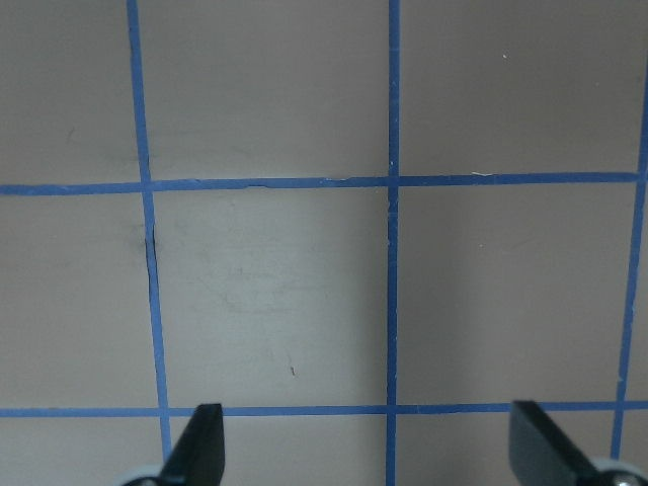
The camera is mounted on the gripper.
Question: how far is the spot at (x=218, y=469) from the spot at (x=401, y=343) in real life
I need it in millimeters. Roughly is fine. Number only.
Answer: 360

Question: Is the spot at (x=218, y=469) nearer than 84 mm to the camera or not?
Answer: no

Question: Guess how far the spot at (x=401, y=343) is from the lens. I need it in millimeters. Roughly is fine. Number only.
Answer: 481

